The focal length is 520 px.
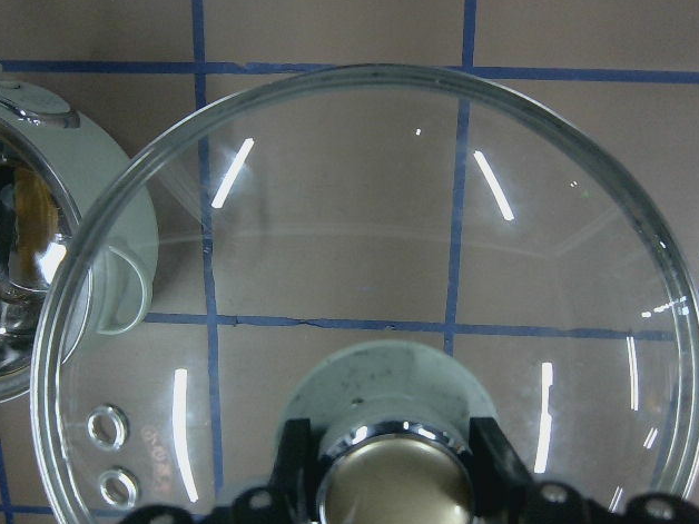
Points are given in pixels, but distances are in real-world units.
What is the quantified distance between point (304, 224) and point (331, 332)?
0.365ft

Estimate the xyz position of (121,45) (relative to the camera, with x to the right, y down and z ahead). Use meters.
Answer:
(-0.199, -0.190, 0.451)

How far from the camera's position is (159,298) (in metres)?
0.50

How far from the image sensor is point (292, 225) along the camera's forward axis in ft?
1.59

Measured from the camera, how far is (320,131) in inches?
17.30

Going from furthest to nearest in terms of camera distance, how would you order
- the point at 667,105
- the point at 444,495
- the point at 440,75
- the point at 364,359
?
the point at 667,105 > the point at 440,75 > the point at 364,359 > the point at 444,495

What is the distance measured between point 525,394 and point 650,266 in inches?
13.11

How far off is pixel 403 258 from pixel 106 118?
301mm

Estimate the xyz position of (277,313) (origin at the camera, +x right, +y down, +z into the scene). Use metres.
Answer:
(-0.071, 0.050, 0.509)

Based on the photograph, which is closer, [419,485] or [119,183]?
[419,485]

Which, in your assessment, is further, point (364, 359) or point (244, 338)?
point (244, 338)

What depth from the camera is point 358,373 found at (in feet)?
0.48

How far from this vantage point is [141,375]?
53.6 centimetres

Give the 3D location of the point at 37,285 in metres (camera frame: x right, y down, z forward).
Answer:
(-0.276, 0.021, 0.457)

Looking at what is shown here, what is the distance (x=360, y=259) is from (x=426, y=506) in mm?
375

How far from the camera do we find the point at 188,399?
0.54 m

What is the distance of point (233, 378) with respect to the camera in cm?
52.3

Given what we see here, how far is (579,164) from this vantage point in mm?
175

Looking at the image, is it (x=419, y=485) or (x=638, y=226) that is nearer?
(x=419, y=485)

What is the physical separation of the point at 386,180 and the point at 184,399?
12.24 inches

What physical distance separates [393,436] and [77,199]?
318mm

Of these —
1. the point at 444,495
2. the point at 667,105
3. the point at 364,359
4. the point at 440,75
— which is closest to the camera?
the point at 444,495

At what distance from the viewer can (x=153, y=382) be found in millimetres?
540
